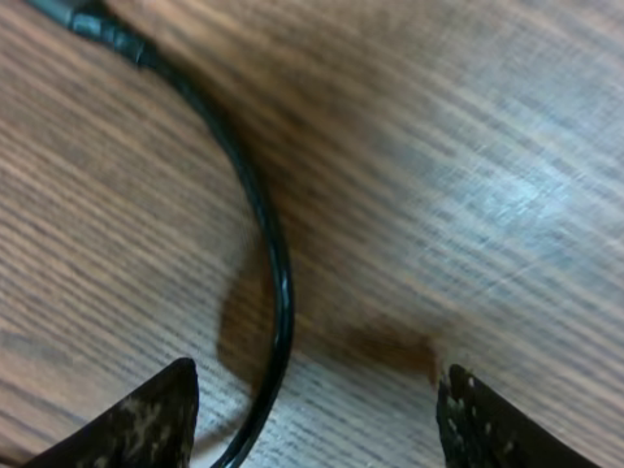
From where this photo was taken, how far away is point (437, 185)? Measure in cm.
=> About 9.6 centimetres from the camera.
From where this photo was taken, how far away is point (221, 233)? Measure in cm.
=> About 10.4 centimetres from the camera.
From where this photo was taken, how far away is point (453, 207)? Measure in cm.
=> About 9.6 centimetres from the camera.
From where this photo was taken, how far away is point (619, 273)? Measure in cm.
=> About 9.3 centimetres from the camera.
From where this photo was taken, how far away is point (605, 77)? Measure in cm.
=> About 8.8 centimetres from the camera.
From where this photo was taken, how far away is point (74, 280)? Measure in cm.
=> About 11.1 centimetres from the camera.
